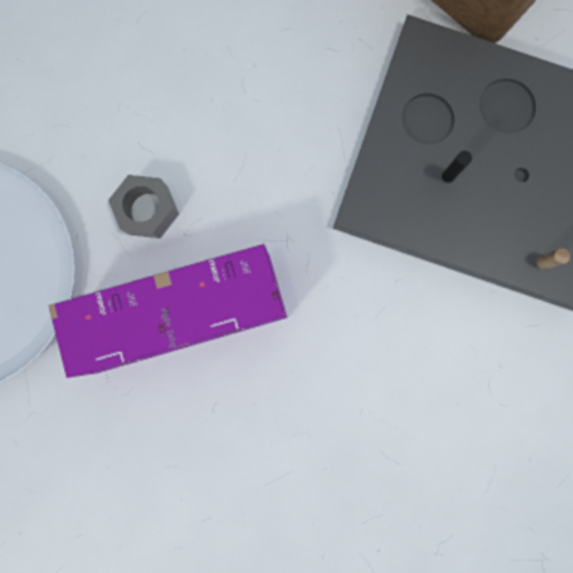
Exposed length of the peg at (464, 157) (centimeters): 3
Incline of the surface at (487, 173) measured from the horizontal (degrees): 0
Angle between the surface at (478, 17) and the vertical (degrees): 0
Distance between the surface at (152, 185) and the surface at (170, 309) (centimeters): 8
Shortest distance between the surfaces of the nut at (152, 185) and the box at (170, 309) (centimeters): 3
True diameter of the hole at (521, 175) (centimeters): 1
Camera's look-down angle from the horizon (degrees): 84
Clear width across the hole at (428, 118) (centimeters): 3
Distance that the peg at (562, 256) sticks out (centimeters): 2
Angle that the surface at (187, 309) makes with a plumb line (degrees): 90
